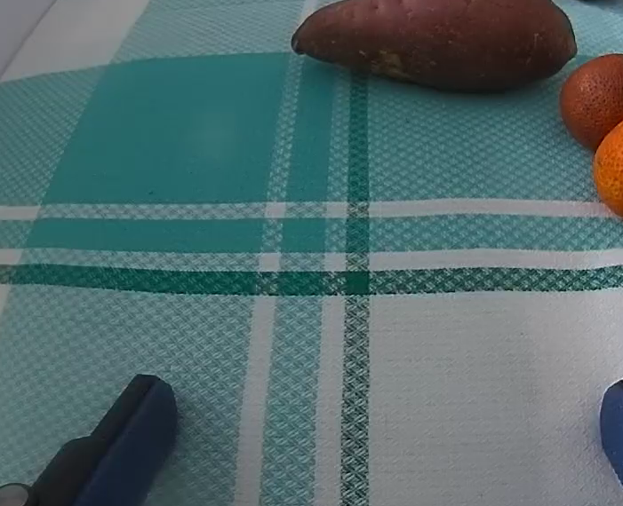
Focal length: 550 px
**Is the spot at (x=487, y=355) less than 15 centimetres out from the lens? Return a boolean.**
true

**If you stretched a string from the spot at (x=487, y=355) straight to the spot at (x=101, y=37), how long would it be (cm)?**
19.7

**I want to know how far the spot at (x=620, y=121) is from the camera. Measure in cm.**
12.8

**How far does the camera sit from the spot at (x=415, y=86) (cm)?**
16.8

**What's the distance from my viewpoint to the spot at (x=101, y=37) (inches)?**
8.3

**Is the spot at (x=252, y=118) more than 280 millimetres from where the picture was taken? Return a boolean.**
false

